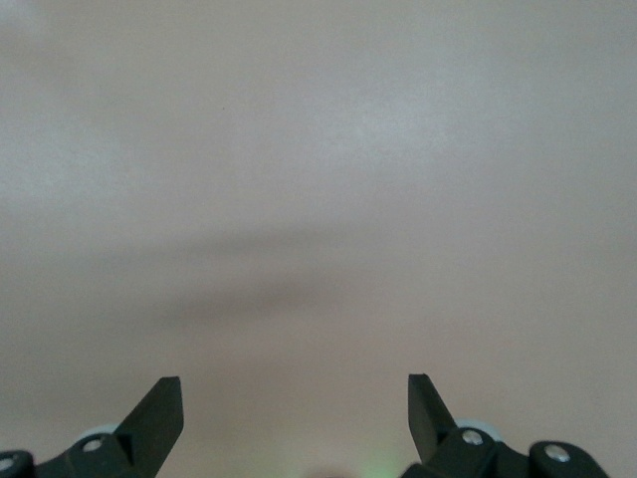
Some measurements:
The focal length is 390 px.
### I need the actual distance from the point at (117,256) to the point at (479,187), not the on-screen one.
601 millimetres.

### Could you estimate how far the point at (134,66) is from the camera?
587 millimetres.

### depth from camera for the point at (117,256)
643 millimetres.

### In terms of depth, which comes first from the camera: the point at (533,51) or the point at (437,417)?
The point at (437,417).

### Camera-to-point at (61,158) range?
617 millimetres.

### I'm wondering how far the point at (437,417) is from the point at (61,158).
702 millimetres.

### Can you tell how far the point at (479,187) is from the camera?
602 millimetres.

### What distance is there between the point at (621,240) and the point at (533,51)?
328 millimetres.

